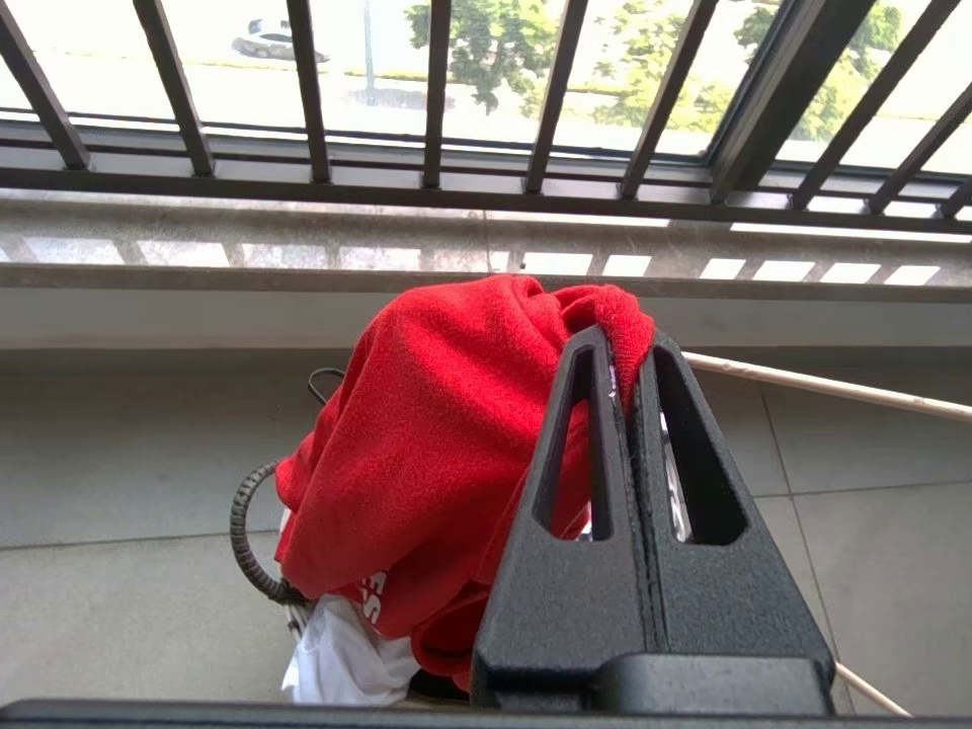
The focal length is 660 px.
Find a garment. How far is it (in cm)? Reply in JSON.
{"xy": [353, 666], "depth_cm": 53.7}
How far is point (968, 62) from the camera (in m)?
0.787
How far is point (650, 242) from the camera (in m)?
0.903
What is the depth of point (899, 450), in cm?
115.2
